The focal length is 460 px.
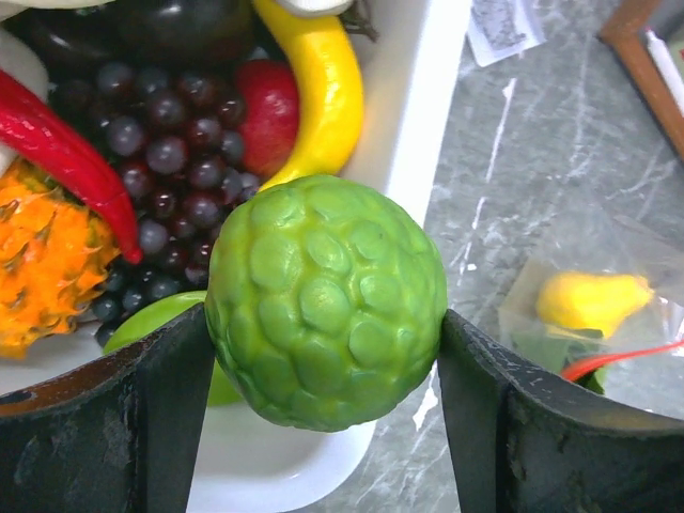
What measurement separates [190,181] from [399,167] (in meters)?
0.11

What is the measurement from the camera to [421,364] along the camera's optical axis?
12.1cm

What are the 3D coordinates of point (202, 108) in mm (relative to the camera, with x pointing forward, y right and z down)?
(235, -71, -75)

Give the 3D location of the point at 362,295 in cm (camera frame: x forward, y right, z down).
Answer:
(11.1, 0.5, 0.9)

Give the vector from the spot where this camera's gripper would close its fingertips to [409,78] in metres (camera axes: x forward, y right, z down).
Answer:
(0.072, 0.037, -0.104)

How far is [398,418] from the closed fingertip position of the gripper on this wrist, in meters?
0.28

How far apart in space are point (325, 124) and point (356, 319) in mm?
161

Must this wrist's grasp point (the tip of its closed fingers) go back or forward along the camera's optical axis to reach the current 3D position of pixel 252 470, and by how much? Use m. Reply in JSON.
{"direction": "forward", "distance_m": 0.058}

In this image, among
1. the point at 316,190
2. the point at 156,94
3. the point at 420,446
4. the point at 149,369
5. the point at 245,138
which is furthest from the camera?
the point at 420,446

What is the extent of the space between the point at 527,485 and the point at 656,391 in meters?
0.56

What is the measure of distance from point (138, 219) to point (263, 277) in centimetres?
16.9

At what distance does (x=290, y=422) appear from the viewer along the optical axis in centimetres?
12.1

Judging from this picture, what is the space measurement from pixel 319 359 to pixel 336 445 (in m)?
0.12

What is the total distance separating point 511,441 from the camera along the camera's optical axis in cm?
8.1

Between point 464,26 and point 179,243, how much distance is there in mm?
194

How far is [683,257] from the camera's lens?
1.690ft

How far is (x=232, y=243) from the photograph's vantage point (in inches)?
4.71

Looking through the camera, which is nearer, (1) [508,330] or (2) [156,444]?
(2) [156,444]

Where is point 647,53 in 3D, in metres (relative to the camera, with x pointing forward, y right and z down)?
(0.448, 0.301, -0.200)

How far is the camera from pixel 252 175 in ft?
0.91

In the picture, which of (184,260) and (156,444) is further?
(184,260)

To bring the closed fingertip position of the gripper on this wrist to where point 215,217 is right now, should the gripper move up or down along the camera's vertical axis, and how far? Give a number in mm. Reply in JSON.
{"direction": "up", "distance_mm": 39}

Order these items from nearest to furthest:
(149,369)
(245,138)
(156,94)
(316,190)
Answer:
(149,369)
(316,190)
(156,94)
(245,138)

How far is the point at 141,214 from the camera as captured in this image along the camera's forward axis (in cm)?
25.1

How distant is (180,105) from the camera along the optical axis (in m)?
0.22

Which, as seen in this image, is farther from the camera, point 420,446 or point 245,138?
point 420,446

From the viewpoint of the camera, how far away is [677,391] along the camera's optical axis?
1.741 feet
